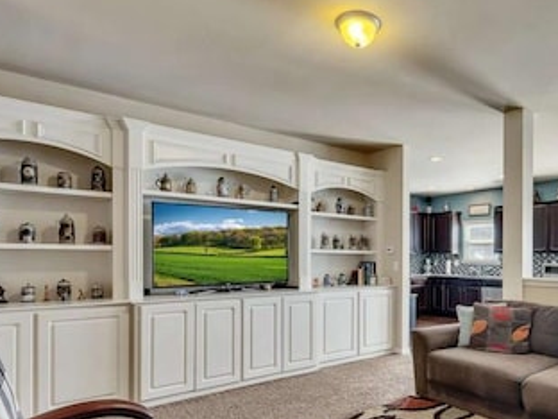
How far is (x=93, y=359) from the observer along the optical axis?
3.75 metres

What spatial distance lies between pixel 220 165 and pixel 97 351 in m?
1.85

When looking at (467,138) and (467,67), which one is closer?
(467,67)

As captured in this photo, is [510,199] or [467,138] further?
[467,138]

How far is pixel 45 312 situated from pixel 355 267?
10.7ft

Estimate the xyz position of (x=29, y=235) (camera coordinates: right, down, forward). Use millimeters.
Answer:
(-1802, 225, 3977)

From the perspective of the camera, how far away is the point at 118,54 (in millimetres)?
3470

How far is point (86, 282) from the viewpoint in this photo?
4.16 meters

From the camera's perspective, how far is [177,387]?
12.9ft

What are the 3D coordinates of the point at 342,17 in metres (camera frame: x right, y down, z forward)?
(0.37, -1.04, 2.52)

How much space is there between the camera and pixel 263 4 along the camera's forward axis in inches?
102

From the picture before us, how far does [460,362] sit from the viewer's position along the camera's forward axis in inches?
120

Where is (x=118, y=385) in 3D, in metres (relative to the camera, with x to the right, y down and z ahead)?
(-1.19, 1.39, 3.82)

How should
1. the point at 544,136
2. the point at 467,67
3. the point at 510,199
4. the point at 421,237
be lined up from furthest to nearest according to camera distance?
the point at 421,237
the point at 544,136
the point at 510,199
the point at 467,67

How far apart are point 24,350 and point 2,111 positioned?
1655mm

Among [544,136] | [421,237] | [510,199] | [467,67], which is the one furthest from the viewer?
[421,237]

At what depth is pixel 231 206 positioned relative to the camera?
15.2 ft

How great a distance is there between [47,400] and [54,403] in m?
0.06

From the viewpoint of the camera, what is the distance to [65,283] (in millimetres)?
4038

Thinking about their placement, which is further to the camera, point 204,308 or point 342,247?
point 342,247

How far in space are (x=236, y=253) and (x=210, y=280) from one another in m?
0.37

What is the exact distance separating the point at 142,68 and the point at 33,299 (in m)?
1.92

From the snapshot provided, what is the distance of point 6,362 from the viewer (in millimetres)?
3481
